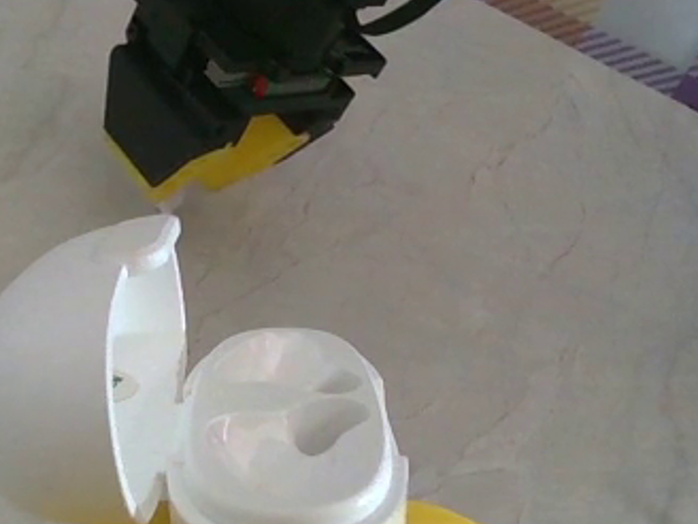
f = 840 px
**Along the viewing direction, how far away is the surface at [9, 420]? In millimeters, please.**
64

**Along the viewing direction, how far away is the surface at [133, 184]? In millimeters, please.**
404

**Along the viewing direction, how far away is the surface at [60, 62]? In millimeters, please.**
448

